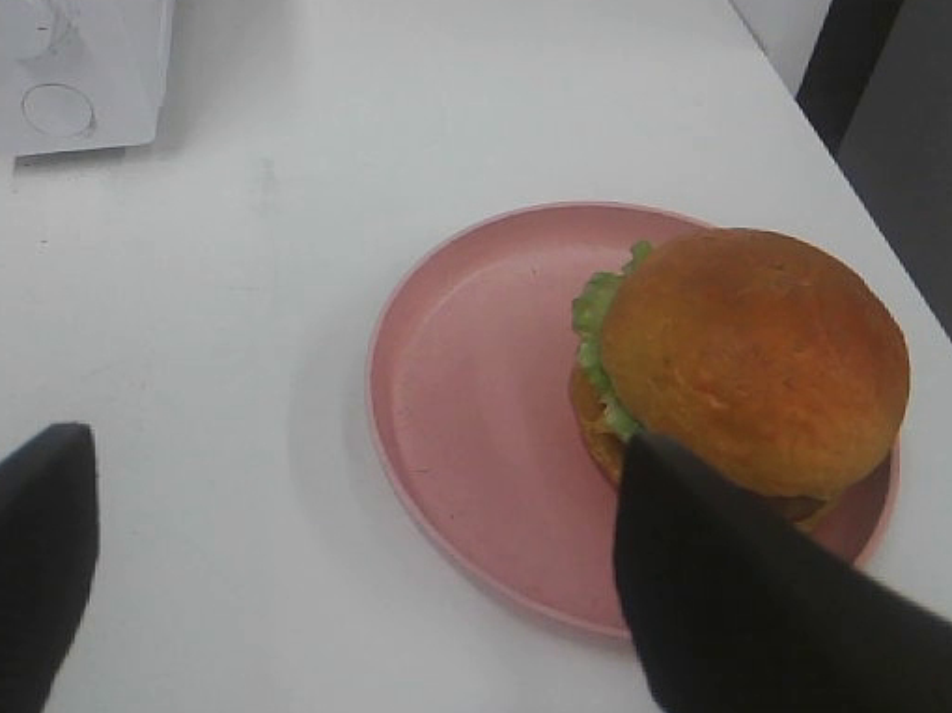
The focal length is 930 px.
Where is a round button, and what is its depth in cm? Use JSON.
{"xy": [58, 109], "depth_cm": 49.3}
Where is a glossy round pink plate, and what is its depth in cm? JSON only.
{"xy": [490, 467], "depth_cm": 39.0}
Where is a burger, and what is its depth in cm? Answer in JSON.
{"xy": [740, 342], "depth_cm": 32.0}
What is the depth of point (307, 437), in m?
0.408
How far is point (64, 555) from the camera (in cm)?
10.5
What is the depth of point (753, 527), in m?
0.092
